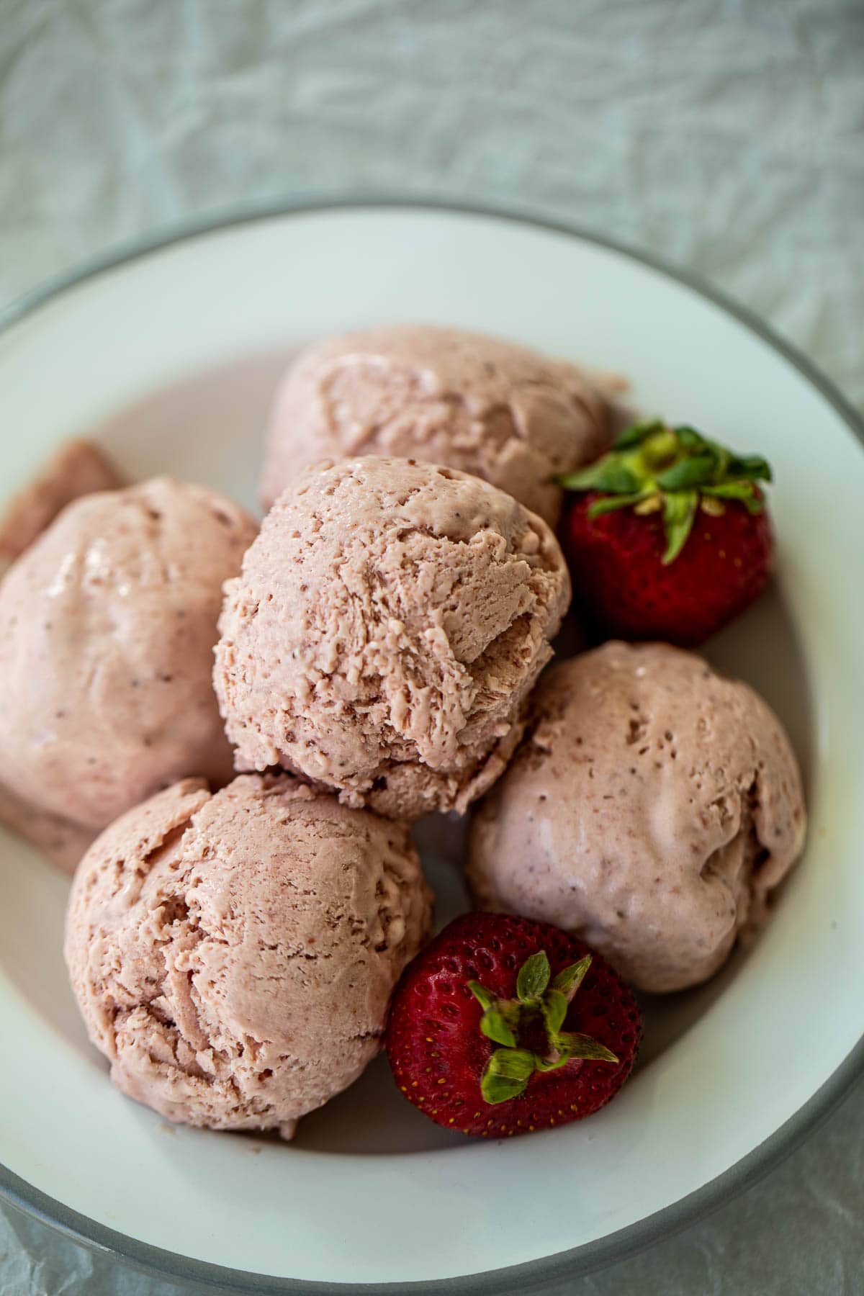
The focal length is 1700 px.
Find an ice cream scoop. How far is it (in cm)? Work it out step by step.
Pixel: (241, 949)
Edges: (111, 1073), (384, 819)
Span in pixels = sqrt((384 - 111)^2 + (1073 - 819)^2) = 373 px
Real span ≈ 5.2 cm
Distance = focal length * real span / span in pixels = 1700 * 5.2 / 373 = 23.7 cm
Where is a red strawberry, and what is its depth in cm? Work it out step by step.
Pixel: (510, 1028)
Edges: (389, 1025), (640, 1030)
Span in pixels = sqrt((640 - 389)^2 + (1030 - 1025)^2) = 251 px
Real span ≈ 3.4 cm
Distance = focal length * real span / span in pixels = 1700 * 3.4 / 251 = 23.0 cm
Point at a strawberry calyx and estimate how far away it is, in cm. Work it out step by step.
Pixel: (671, 479)
Edges: (554, 479), (767, 481)
Span in pixels = sqrt((767 - 554)^2 + (481 - 479)^2) = 213 px
Real span ≈ 3.3 cm
Distance = focal length * real span / span in pixels = 1700 * 3.3 / 213 = 26.3 cm
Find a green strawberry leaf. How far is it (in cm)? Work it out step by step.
Pixel: (603, 477)
Edges: (556, 479), (636, 477)
Span in pixels = sqrt((636 - 556)^2 + (479 - 477)^2) = 80 px
Real span ≈ 1.3 cm
Distance = focal length * real span / span in pixels = 1700 * 1.3 / 80 = 27.6 cm
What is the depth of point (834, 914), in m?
0.255
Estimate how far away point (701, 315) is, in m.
0.295
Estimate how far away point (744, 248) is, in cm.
34.5
